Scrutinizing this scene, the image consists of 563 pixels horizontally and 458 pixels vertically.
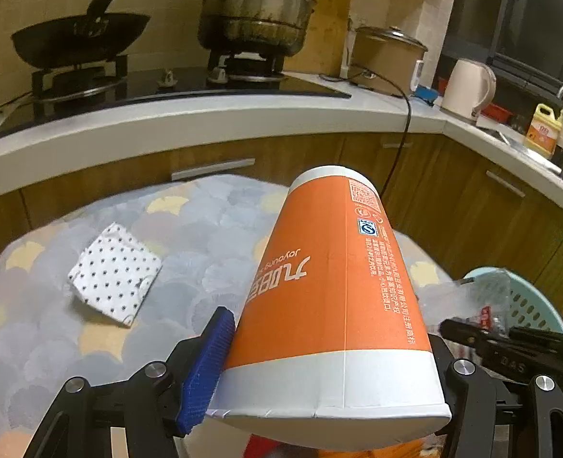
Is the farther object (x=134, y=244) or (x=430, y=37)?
(x=430, y=37)

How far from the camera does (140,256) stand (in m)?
0.257

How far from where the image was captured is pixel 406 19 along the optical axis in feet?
3.426

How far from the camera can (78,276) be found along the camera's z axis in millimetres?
205

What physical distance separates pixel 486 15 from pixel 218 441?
185.0cm

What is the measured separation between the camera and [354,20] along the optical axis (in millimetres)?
1039

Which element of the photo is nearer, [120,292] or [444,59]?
[120,292]

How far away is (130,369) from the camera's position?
19.1 centimetres

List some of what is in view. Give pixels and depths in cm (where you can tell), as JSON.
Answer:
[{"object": "round table", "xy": [23, 327]}, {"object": "light blue basket", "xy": [532, 308], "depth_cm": 41.1}, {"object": "dotted cloth", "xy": [114, 274], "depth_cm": 22.7}, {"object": "counter", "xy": [167, 120], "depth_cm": 35.4}]

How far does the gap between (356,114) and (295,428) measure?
0.589 m

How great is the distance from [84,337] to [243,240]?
7.86 inches

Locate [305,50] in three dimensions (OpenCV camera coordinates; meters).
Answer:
(0.076, -0.679, 0.979)

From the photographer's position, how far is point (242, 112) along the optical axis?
0.417m

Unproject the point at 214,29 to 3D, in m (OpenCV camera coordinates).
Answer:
(-0.166, -0.457, 0.556)

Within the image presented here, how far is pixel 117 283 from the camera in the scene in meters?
0.225

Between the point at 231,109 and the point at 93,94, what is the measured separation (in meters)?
0.291

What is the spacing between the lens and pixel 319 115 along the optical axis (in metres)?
0.506

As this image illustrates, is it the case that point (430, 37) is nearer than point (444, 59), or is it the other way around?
point (430, 37)
